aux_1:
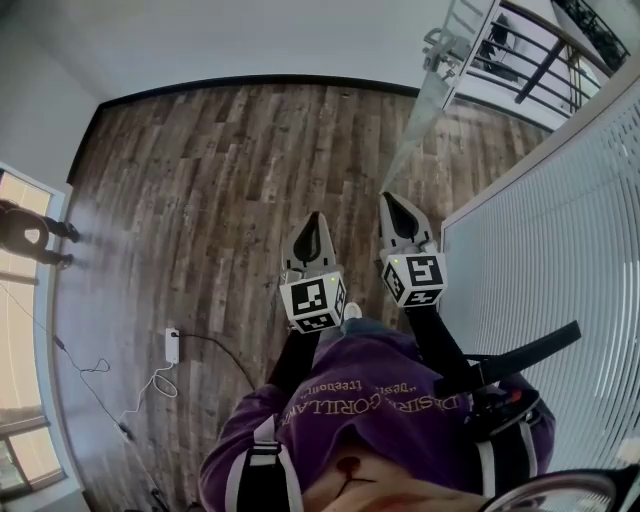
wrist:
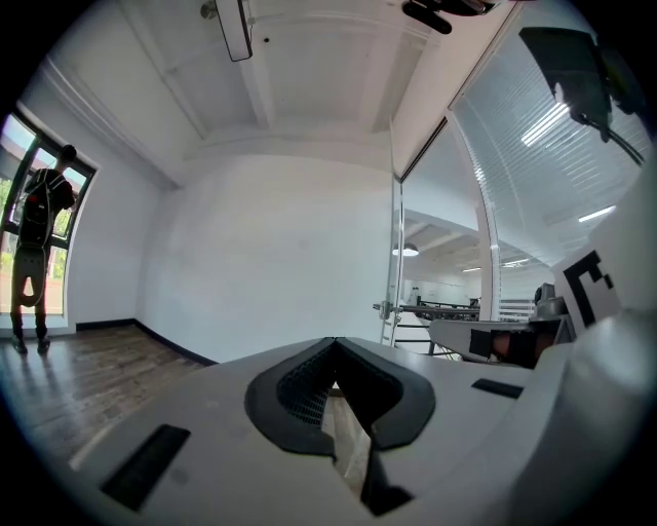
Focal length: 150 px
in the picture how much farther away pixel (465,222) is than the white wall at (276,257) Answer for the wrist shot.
0.30 meters

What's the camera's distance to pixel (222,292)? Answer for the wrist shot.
1.35 meters

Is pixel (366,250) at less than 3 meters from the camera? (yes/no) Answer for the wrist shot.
Yes

